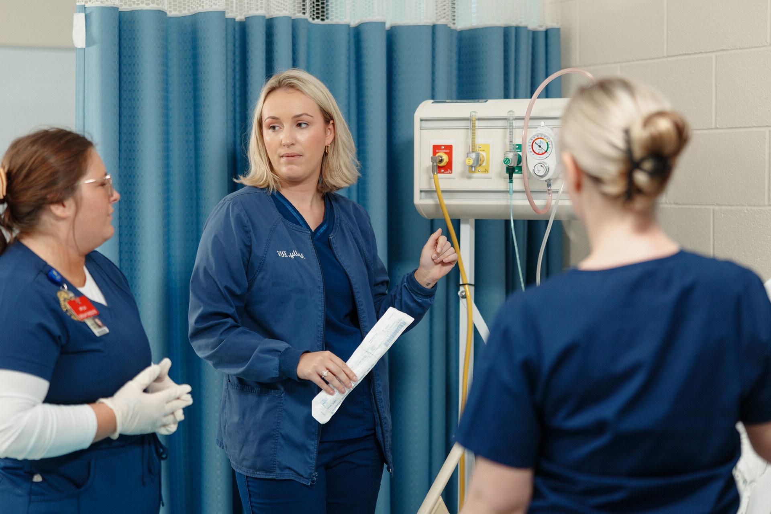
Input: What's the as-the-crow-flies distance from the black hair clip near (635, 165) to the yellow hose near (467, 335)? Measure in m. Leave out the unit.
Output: 1.33
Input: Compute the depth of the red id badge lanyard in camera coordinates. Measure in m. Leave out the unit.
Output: 1.92
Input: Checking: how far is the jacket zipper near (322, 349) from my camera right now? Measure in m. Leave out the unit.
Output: 2.30
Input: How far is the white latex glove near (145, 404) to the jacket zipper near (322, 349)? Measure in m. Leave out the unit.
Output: 0.46
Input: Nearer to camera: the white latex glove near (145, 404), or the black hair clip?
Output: black hair clip
